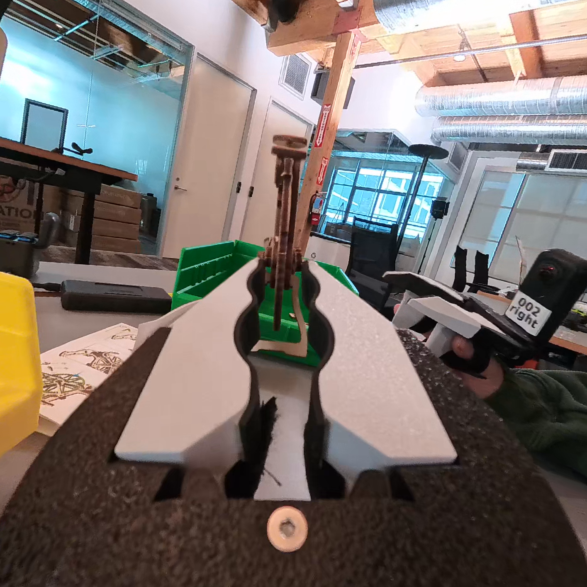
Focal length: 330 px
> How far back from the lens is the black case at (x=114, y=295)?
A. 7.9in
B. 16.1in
B. 16.1in
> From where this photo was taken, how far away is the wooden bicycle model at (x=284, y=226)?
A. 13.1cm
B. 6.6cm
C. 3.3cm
A. 13.1cm
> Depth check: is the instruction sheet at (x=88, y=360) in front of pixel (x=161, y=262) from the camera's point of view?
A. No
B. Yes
B. Yes
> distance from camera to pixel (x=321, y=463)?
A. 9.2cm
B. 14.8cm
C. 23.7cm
C. 23.7cm
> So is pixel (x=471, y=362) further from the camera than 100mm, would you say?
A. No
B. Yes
B. Yes
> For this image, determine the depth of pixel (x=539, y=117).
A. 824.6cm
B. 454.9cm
B. 454.9cm
